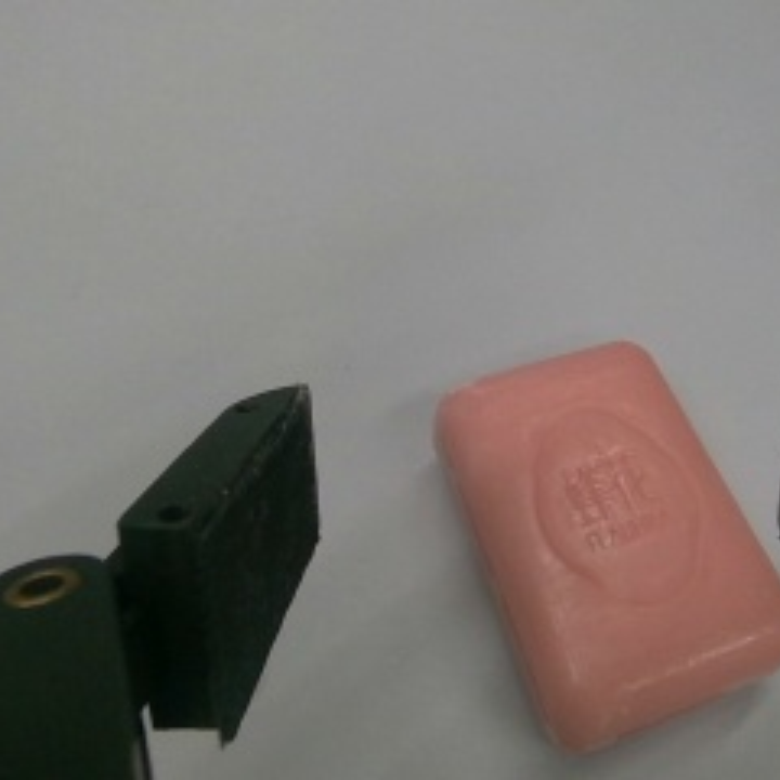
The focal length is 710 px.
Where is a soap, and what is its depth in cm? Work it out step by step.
Position in the image: (648, 609)
Endpoints: (537, 364), (688, 710)
Size in pixels = √((688 - 537)² + (710 - 364)²) = 378 px
Actual size ≈ 7.6 cm
Distance = focal length × actual size / size in pixels = 710 × 7.6 / 378 = 14.3 cm
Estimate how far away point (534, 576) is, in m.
0.14
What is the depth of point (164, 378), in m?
0.18
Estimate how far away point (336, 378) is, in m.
0.19
